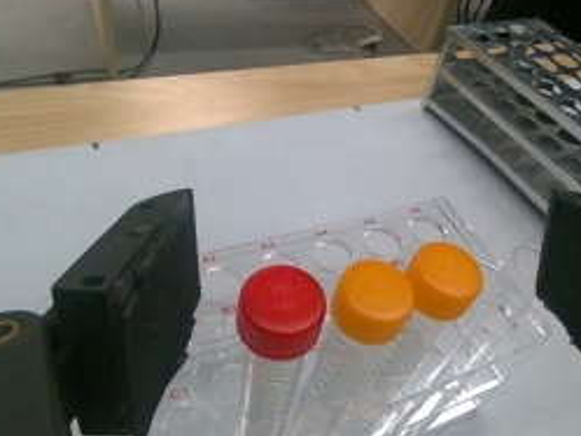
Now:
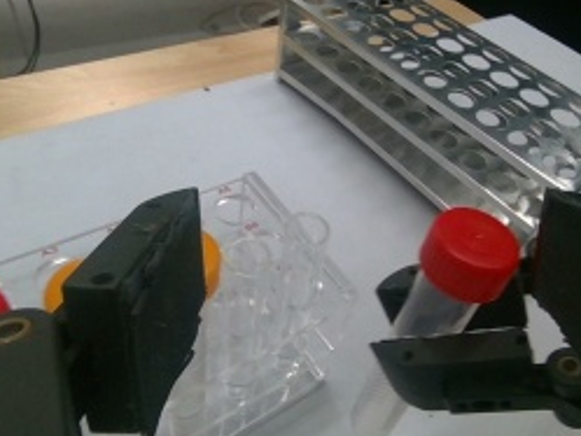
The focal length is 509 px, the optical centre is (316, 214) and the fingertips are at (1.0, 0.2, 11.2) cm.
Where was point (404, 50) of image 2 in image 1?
[567, 94]
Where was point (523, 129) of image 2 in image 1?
out of view
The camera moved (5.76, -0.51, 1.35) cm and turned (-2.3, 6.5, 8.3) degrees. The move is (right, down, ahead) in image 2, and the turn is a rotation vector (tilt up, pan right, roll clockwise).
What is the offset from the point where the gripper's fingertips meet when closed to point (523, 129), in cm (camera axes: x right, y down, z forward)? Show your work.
Match in image 1: out of view, so can't triangulate
Depth by eye ≈ 28.8 cm
Right of the camera = (x − centre x) × depth / focal length = (523 − 316) × 28.8 / 509 = 11.7 cm
Down from the camera = (y − centre y) × depth / focal length = (129 − 214) × 28.8 / 509 = -4.8 cm
From the fingertips = (right, down, depth) − fingertips = (11.7, -4.8, 28.8) − (1.0, 0.2, 11.2) = (10.7, -5.0, 17.6) cm
Is that point where the fingertips would close? no
